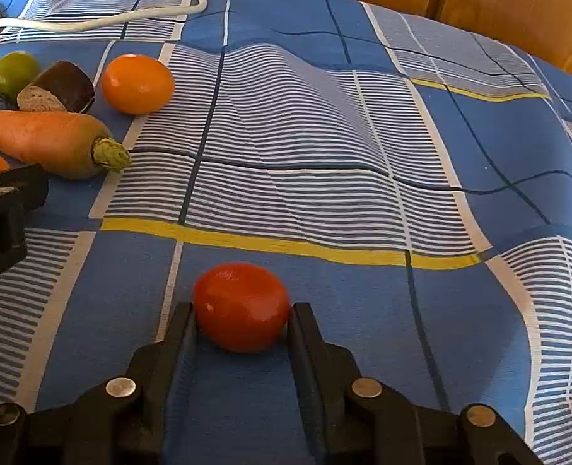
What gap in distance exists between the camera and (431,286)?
15.2 centimetres

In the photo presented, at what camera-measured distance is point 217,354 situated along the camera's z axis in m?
0.121

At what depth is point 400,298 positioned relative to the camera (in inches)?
5.78

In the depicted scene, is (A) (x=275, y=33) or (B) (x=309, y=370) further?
(A) (x=275, y=33)

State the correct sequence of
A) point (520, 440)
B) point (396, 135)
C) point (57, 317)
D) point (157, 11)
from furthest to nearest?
point (157, 11) → point (396, 135) → point (57, 317) → point (520, 440)

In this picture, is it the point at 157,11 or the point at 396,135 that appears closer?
the point at 396,135

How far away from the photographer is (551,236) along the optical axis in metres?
0.154

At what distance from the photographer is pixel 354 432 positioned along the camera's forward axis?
73 mm

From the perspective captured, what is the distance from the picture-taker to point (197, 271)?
14.0 centimetres

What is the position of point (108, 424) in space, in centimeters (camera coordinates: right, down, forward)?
(-3.4, 3.9, 6.4)

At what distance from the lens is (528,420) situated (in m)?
0.102

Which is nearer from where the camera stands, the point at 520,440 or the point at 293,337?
the point at 520,440

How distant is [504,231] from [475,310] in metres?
0.057

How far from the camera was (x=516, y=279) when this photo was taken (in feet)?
0.455

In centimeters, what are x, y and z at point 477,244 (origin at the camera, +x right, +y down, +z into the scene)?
(9.2, 0.7, 17.0)

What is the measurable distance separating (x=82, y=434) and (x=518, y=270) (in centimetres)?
16.1

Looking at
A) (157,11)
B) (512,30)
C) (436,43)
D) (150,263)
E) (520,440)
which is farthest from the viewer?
(512,30)

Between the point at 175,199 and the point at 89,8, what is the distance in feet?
0.747

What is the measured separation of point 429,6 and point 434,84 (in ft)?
0.633

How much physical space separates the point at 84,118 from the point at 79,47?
112 millimetres

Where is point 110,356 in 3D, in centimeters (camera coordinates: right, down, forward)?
(-5.6, 4.2, 11.3)

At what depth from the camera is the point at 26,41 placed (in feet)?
0.693

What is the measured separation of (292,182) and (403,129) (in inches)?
3.48
